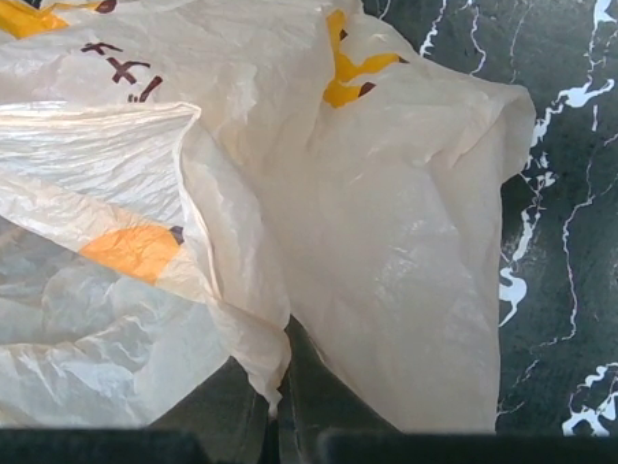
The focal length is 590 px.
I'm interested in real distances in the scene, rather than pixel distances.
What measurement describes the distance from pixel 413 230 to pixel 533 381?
0.183 metres

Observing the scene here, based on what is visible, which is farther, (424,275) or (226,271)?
(424,275)

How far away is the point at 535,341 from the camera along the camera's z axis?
0.308 m

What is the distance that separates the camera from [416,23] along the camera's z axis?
11.62 inches

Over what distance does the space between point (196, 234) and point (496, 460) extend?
8.0cm

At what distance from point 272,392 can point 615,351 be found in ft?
0.838

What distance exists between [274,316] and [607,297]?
235mm

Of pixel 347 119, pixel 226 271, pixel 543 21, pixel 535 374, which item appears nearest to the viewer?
pixel 226 271

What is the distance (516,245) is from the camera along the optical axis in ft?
0.989

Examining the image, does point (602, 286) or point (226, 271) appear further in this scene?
point (602, 286)

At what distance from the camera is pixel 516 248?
0.989 feet

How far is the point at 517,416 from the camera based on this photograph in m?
0.322

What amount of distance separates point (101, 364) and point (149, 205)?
99mm

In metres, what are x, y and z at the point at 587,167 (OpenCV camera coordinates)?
(0.129, -0.030, 0.281)

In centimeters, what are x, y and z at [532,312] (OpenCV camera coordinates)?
(11.4, 4.1, 30.6)

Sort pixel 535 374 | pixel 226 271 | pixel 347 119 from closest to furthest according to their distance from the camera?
pixel 226 271 → pixel 347 119 → pixel 535 374

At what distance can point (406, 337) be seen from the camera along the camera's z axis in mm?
163

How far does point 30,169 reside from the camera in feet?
0.383

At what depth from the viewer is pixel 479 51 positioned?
0.942ft

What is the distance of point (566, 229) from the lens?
11.43 inches

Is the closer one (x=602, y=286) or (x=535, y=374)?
(x=602, y=286)

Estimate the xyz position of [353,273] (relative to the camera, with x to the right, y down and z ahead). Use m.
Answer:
(0.012, 0.011, 0.163)

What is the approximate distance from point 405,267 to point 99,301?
10.5cm
